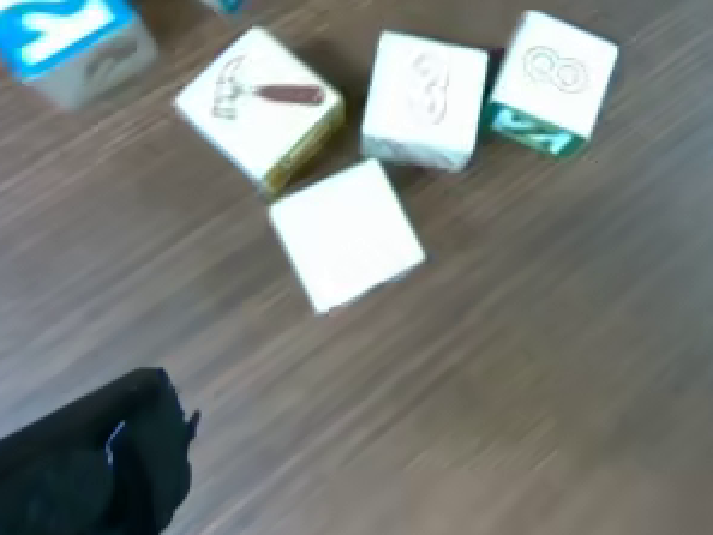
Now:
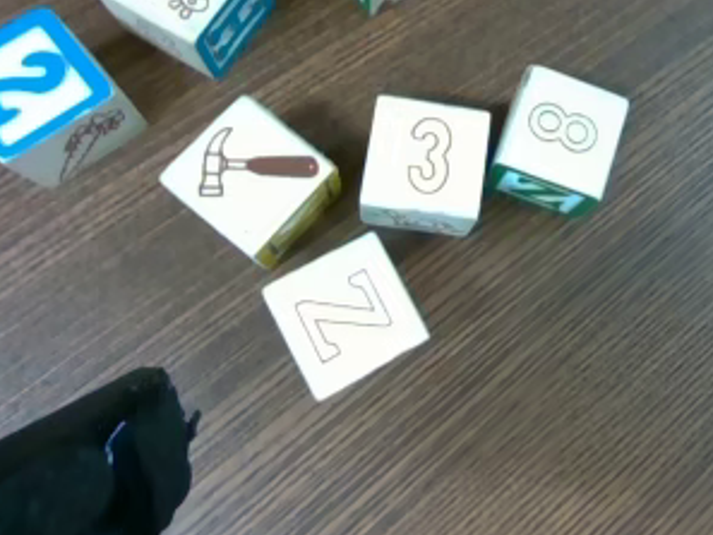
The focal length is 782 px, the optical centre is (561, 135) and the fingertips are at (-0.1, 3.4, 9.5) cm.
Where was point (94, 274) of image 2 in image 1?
[111, 191]
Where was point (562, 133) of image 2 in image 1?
[555, 74]
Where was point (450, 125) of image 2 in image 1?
[449, 63]
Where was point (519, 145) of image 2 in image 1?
[514, 84]
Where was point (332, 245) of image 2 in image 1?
[336, 170]
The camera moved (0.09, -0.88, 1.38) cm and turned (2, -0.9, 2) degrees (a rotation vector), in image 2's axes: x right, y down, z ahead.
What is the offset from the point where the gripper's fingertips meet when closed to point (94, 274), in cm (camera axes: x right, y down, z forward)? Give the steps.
In image 1: (111, 191)
Lens distortion: small
With the camera's turn undone = (111, 191) rotated by (-2, 0.9, -2) degrees = (128, 233)
Disparity in y = 233 − 274 = -41 px
Pixels from centre = 233 − 135 = 98 px
Depth = (focal length × move down − pixels from centre × move ahead) ÷ disparity = (782 × (-0.88) − 98 × 1.38) ÷ (-41) = (-688.16 − 135.24) ÷ (-41) = -823.4 ÷ (-41) = 20.1 cm
Right of the camera = (x − centre x) × depth ÷ focal length = (94 − 561) × 20.1 ÷ 782 = -12.0 cm
Down from the camera = (y − centre y) × depth ÷ focal length = (274 − 135) × 20.1 ÷ 782 = 3.6 cm
Offset = (right, down, depth) − fingertips = (-12.0, 3.6, 20.1) − (-0.1, 3.4, 9.5) = (-11.9, 0.2, 10.6) cm
Would the fingertips close on that exact spot? no
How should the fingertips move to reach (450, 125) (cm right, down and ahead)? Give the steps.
In image 1: (449, 63)
Lens distortion: small
With the camera's turn undone = (449, 63) rotated by (-2, 0.9, -2) degrees = (460, 94)
Disparity in y = 94 − 125 = -31 px
Pixels from centre = 94 − 135 = -41 px
Depth = (focal length × move down − pixels from centre × move ahead) ÷ disparity = (782 × (-0.88) − (-41) × 1.38) ÷ (-31) = (-688.16 − (-56.58)) ÷ (-31) = -631.58 ÷ (-31) = 20.4 cm
Right of the camera = (x − centre x) × depth ÷ focal length = (450 − 561) × 20.4 ÷ 782 = -2.9 cm
Down from the camera = (y − centre y) × depth ÷ focal length = (125 − 135) × 20.4 ÷ 782 = -0.3 cm
Offset = (right, down, depth) − fingertips = (-2.9, -0.3, 20.4) − (-0.1, 3.4, 9.5) = (-2.8, -3.7, 10.9) cm
Would the fingertips close on that exact spot? no
